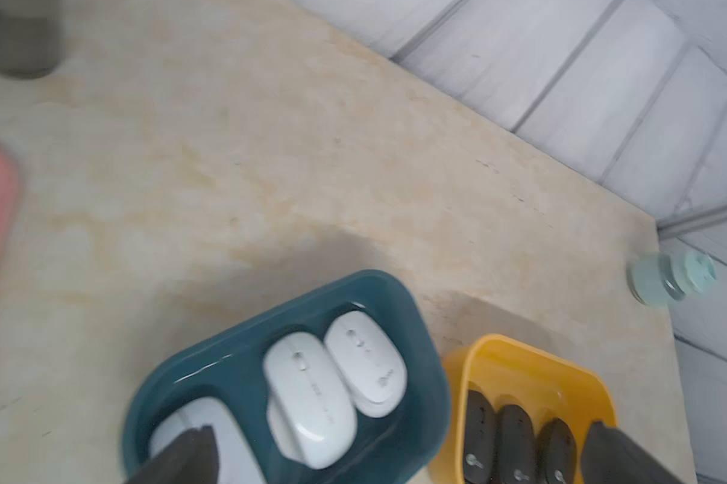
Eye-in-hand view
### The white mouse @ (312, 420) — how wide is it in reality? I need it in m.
0.068

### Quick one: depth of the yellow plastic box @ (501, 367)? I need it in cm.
49.0

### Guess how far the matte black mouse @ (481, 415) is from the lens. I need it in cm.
43.3

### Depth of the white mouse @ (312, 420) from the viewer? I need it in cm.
33.4

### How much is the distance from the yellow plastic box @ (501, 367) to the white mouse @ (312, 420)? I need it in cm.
25.5

